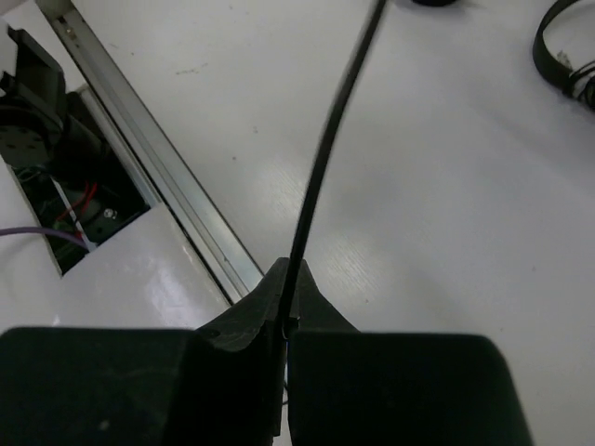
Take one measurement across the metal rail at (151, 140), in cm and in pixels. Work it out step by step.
Actual span: about 4.0 cm
Edges: (135, 152), (164, 132)
Apparent span = sqrt((164 - 135)^2 + (152 - 132)^2) = 35 px
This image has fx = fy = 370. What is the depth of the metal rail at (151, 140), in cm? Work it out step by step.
Distance from the camera = focal length * actual span / apparent span = 370 * 4.0 / 35 = 42.3 cm
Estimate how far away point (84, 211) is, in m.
0.388
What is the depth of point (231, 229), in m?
0.369
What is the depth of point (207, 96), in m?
0.425
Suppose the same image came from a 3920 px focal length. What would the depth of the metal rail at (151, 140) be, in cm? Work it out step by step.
Distance from the camera = focal length * actual span / apparent span = 3920 * 4.0 / 35 = 448.0 cm
